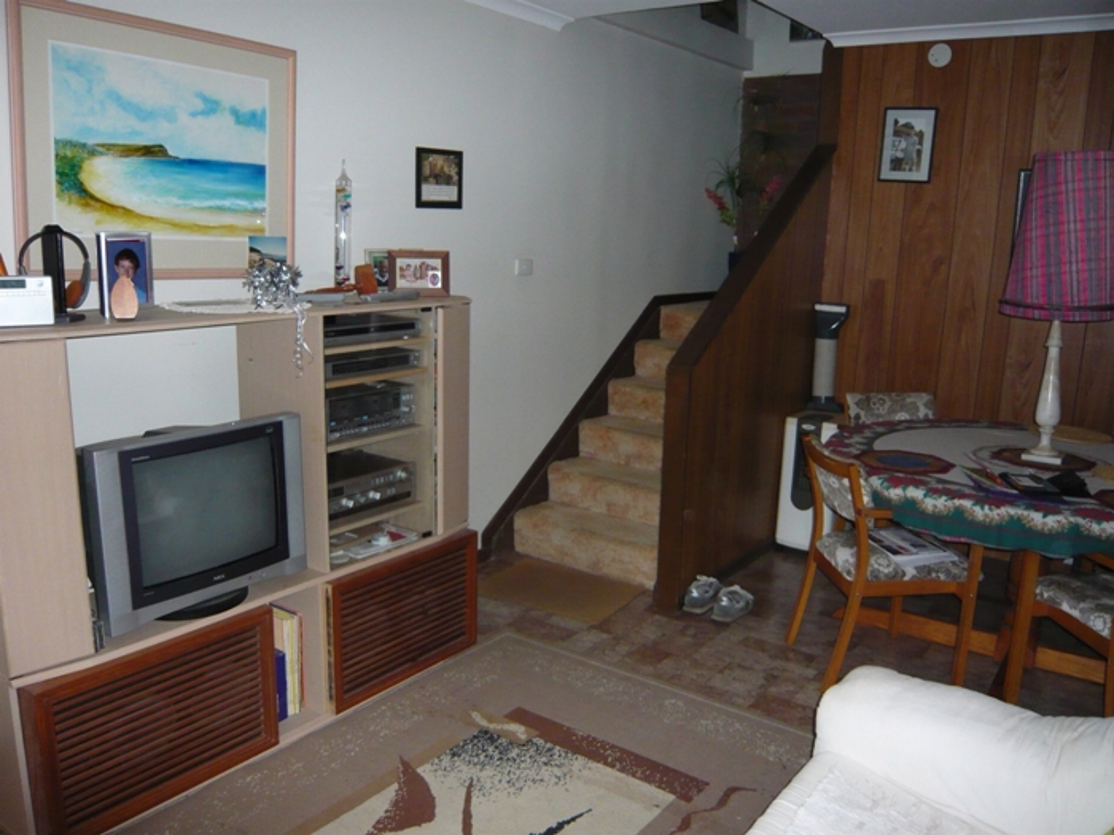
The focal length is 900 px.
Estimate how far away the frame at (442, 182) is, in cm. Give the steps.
Edges: (439, 148), (439, 208)
Physical span ~ 23.8 cm
Apparent span = 208 - 148 = 60 px
Distance from the camera = focal length * physical span / apparent span = 900 * 23.8 / 60 = 357.0 cm
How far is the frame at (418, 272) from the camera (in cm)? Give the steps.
Edges: (388, 272), (449, 272)
Physical span ~ 22.4 cm
Apparent span = 449 - 388 = 61 px
Distance from the camera = focal length * physical span / apparent span = 900 * 22.4 / 61 = 330.5 cm
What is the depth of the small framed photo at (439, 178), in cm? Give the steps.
Edges: (438, 148), (438, 208)
Physical span ~ 23.8 cm
Apparent span = 208 - 148 = 60 px
Distance from the camera = focal length * physical span / apparent span = 900 * 23.8 / 60 = 357.0 cm
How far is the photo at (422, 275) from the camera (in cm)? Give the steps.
Edges: (388, 273), (449, 273)
Physical span ~ 22.5 cm
Apparent span = 449 - 388 = 61 px
Distance from the camera = focal length * physical span / apparent span = 900 * 22.5 / 61 = 332.0 cm
